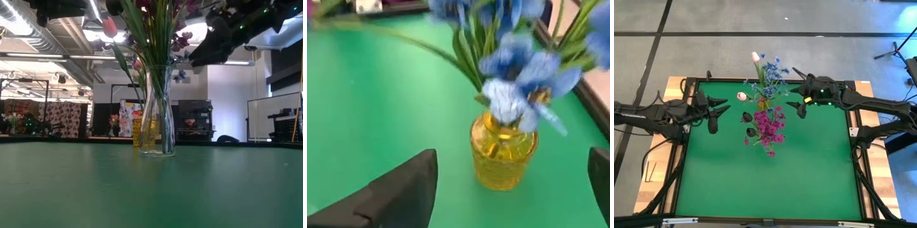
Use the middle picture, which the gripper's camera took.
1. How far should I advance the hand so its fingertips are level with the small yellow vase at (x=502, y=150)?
approx. 15.5 centimetres
